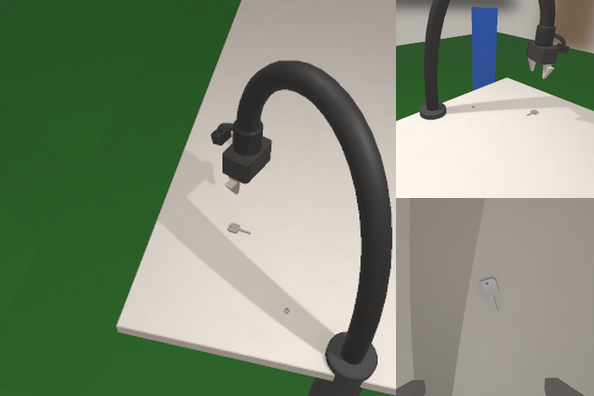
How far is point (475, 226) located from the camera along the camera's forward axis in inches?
8.20

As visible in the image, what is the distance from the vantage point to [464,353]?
25.9 cm

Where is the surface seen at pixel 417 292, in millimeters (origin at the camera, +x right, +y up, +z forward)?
(-110, 7, 235)

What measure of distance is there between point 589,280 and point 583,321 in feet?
0.20

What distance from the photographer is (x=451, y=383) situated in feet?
0.91

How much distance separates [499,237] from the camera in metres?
0.21

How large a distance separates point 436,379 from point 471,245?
0.736 ft

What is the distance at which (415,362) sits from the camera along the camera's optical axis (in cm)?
26.7

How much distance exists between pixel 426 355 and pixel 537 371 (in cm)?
18.0

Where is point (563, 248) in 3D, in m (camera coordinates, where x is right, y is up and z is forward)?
(0.090, 0.063, 0.211)

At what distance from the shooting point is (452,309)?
0.788ft

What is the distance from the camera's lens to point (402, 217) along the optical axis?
20.9 cm

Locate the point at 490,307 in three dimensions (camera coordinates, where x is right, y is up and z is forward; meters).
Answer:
(-0.006, -0.016, 0.237)

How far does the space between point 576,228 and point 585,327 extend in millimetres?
141

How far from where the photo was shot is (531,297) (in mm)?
230

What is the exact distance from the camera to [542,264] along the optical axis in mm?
217

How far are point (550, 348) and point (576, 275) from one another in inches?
4.61

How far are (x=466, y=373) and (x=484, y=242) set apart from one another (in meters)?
0.21
